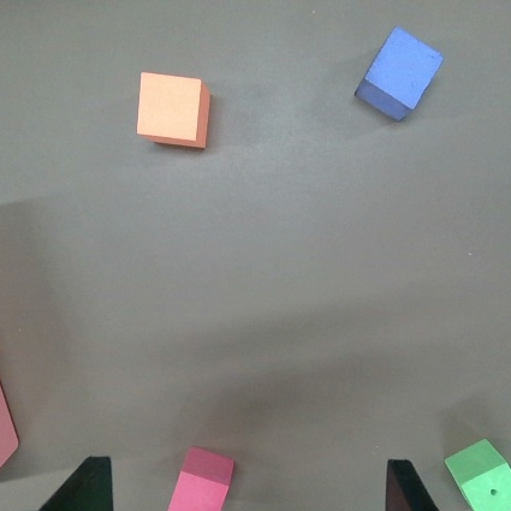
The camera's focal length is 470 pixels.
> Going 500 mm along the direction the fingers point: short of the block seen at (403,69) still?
no
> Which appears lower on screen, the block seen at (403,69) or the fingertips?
the fingertips
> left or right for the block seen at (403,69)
right
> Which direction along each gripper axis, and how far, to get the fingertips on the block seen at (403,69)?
right: 132 mm, up: 259 mm, forward: 320 mm
